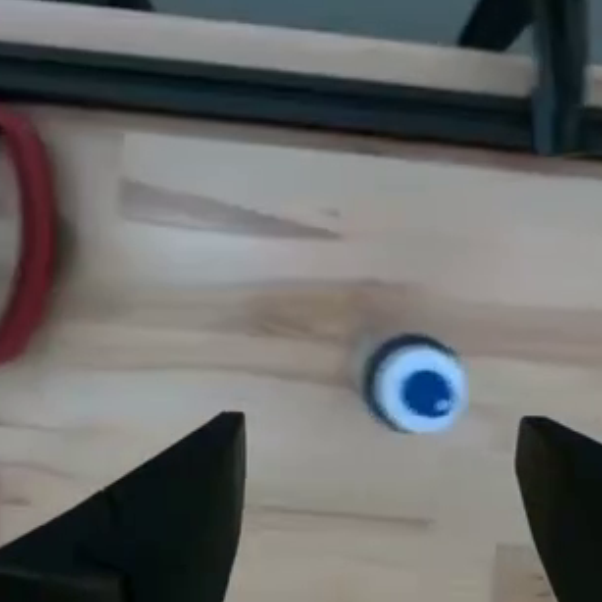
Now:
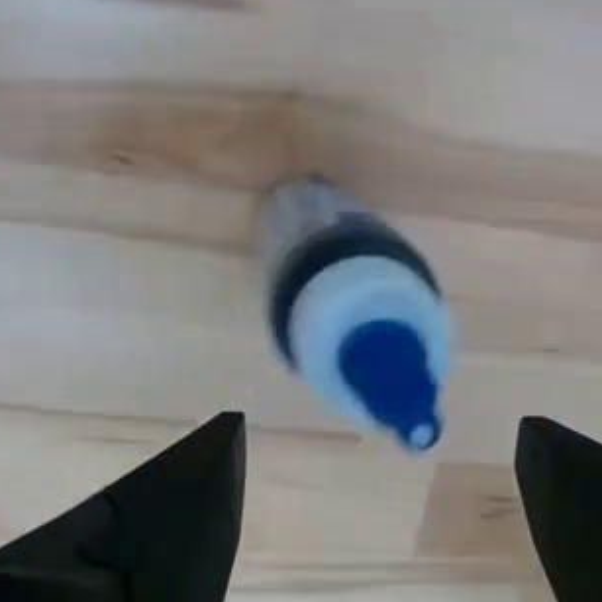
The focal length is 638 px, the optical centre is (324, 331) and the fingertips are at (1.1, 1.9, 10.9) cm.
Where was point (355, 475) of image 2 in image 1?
[431, 555]
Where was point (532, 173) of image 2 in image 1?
[531, 322]
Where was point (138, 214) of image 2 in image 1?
[272, 362]
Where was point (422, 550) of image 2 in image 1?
out of view
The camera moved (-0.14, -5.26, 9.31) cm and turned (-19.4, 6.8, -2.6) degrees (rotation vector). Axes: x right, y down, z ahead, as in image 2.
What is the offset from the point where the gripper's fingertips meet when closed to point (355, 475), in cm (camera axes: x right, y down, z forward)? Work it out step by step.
In image 1: (431, 555)
Lens distortion: small
With the camera's turn undone = (431, 555) rotated by (19.4, -6.8, 2.6) degrees = (345, 332)
Disparity in y = 332 − 475 = -143 px
Pixels from centre = 332 − 331 = 1 px
Depth = (focal length × move down − pixels from centre × move ahead) / disparity = (638 × (-5.26) − 1 × 9.31) / (-143) = (-3355.88 − 9.31) / (-143) = -3365.19 / (-143) = 23.5 cm
Right of the camera = (x − centre x) × depth / focal length = (355 − 324) × 23.5 / 638 = 1.1 cm
Down from the camera = (y − centre y) × depth / focal length = (475 − 331) × 23.5 / 638 = 5.3 cm
From the fingertips = (right, down, depth) − fingertips = (1.1, 5.3, 23.5) − (1.1, 1.9, 10.9) = (0.0, 3.4, 12.6) cm
If I closed now, would that point be between the fingertips? no
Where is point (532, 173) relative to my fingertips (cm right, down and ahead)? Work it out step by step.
In image 1: (531, 322)
Lens distortion: small
With the camera's turn undone = (531, 322) rotated by (19.4, -6.8, 2.6) degrees = (465, 108)
Disparity in x = 465 − 532 = -67 px
Pixels from centre = 465 − 324 = 141 px
Depth = (focal length × move right − pixels from centre × move ahead) / disparity = (638 × (-0.14) − 141 × 9.31) / (-67) = (-89.32 − 1312.71) / (-67) = -1402.03 / (-67) = 20.9 cm
Right of the camera = (x − centre x) × depth / focal length = (532 − 324) × 20.9 / 638 = 6.8 cm
Down from the camera = (y − centre y) × depth / focal length = (173 − 331) × 20.9 / 638 = -5.2 cm
From the fingertips = (right, down, depth) − fingertips = (6.8, -5.2, 20.9) − (1.1, 1.9, 10.9) = (5.7, -7.1, 10.0) cm
If I closed now, would that point be between the fingertips? no
